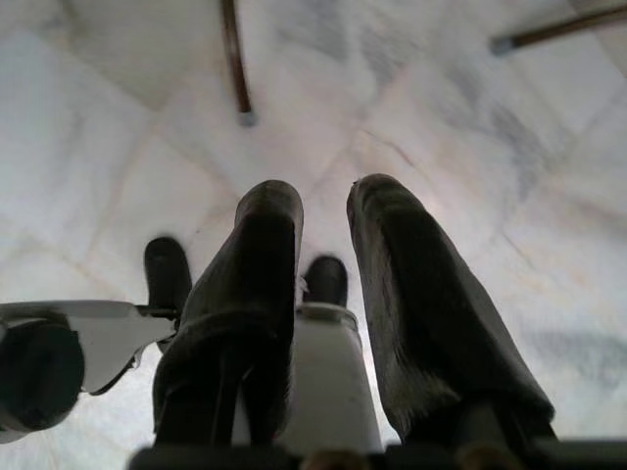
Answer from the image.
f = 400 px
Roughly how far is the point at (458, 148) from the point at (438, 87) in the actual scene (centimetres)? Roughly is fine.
About 10 centimetres.
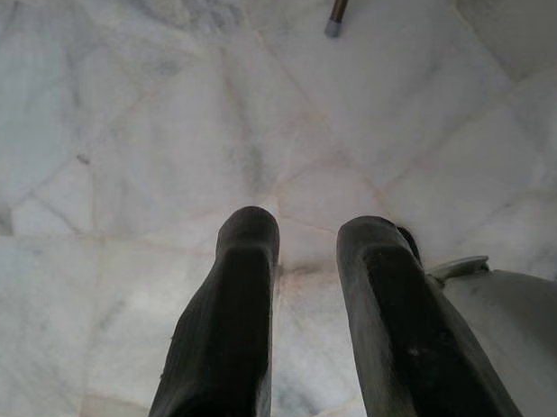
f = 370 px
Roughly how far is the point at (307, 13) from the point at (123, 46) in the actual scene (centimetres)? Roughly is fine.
About 37 centimetres.
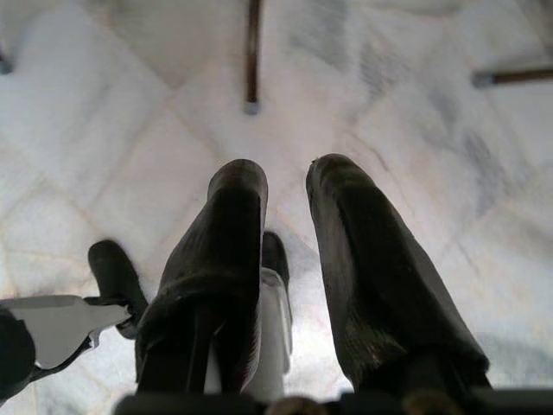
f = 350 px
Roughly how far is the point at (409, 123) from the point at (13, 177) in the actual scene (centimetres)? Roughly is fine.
About 74 centimetres.
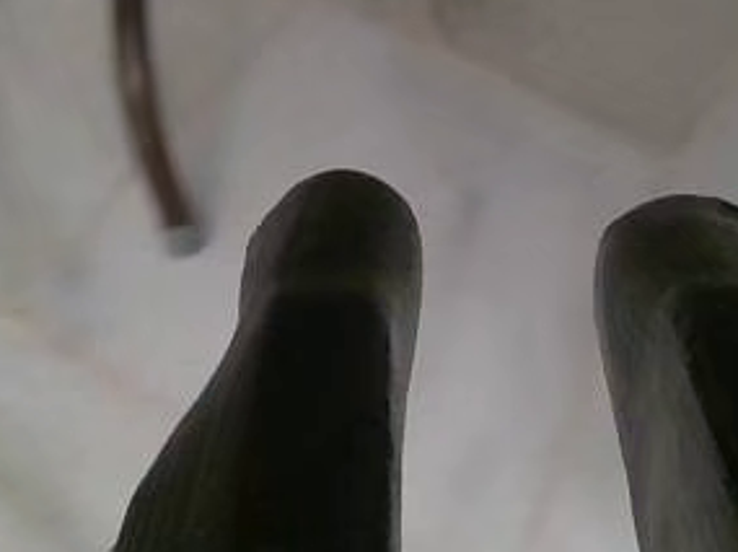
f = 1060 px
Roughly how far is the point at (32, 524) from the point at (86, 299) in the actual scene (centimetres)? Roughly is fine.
About 15 centimetres.
